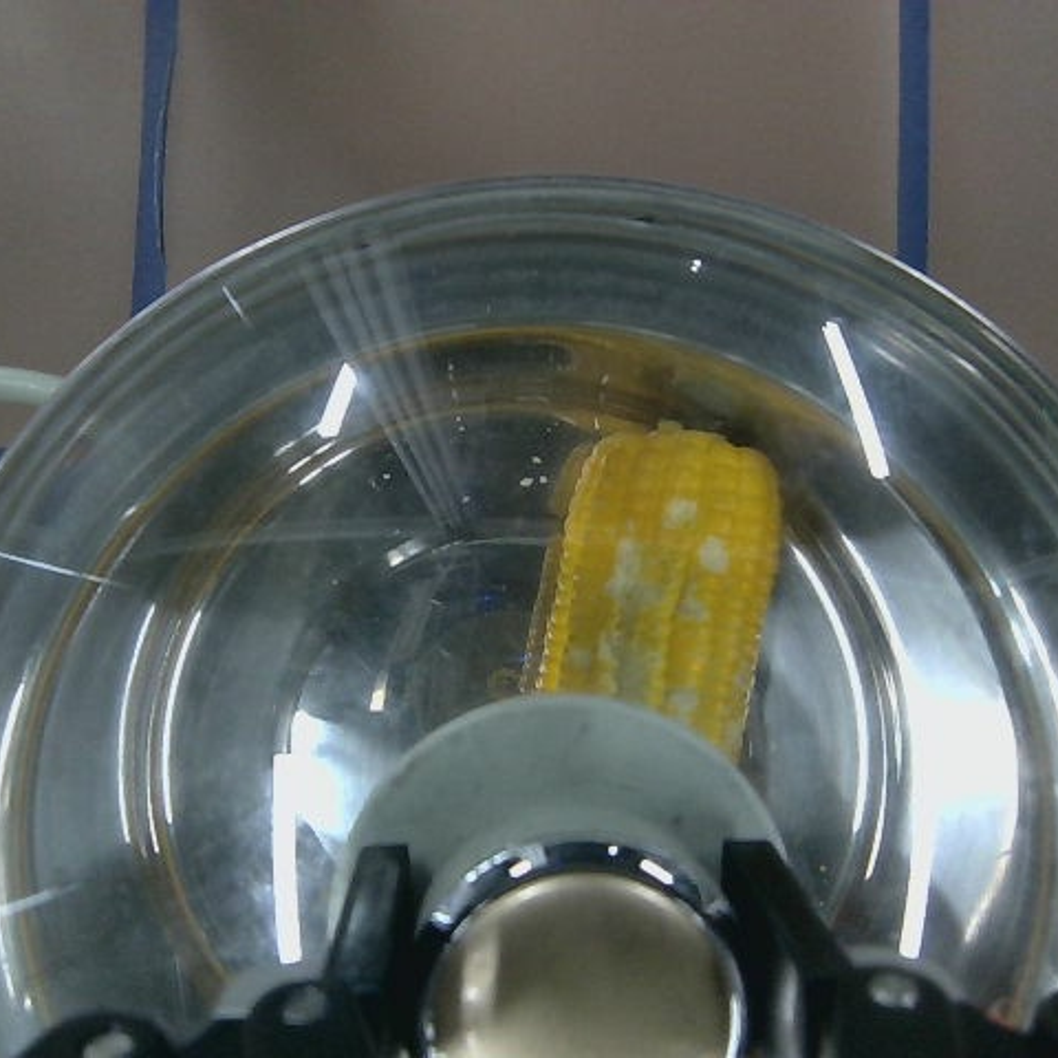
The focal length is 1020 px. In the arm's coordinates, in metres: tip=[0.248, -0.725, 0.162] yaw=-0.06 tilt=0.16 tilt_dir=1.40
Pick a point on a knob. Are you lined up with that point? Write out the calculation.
Knob: at (585, 990)
Where the gripper would land: (567, 904)
Error right in the picture ≈ -0.001 m
Error up in the picture ≈ 0.001 m
Picture right, in the arm's axes = (cos(yaw), sin(yaw)) = (cos(-0.06), sin(-0.06)) = (0.998, -0.060)
Picture up, in the arm's axes = (-sin(yaw), cos(yaw)) = (0.060, 0.998)
Move = error right × picture right + error up × picture up = -0.001 × (0.998, -0.060) + 0.001 × (0.060, 0.998) = (-0.001, 0.001) m
Goal = tip + move = (0.248, -0.725) + (-0.001, 0.001) = (0.247, -0.724) m
Length of the move = √((-0.001)² + 0.001²) = 0.001 m
Lined up (within 0.02 m)? 0.001 < 0.02, so yes
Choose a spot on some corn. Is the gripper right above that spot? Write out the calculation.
Corn: at (664, 571)
Where the gripper would land: (567, 904)
Error right in the picture ≈ 0.028 m
Error up in the picture ≈ 0.054 m
Picture right, in the arm's axes = (cos(yaw), sin(yaw)) = (cos(-0.06), sin(-0.06)) = (0.998, -0.060)
Picture up, in the arm's axes = (-sin(yaw), cos(yaw)) = (0.060, 0.998)
Move = error right × picture right + error up × picture up = 0.028 × (0.998, -0.060) + 0.054 × (0.060, 0.998) = (0.031, 0.052) m
Goal = tip + move = (0.248, -0.725) + (0.031, 0.052) = (0.279, -0.673) m
Length of the move = √(0.031² + 0.052²) = 0.061 m
Lined up (within 0.02 m)? 0.061 ≥ 0.02, so no
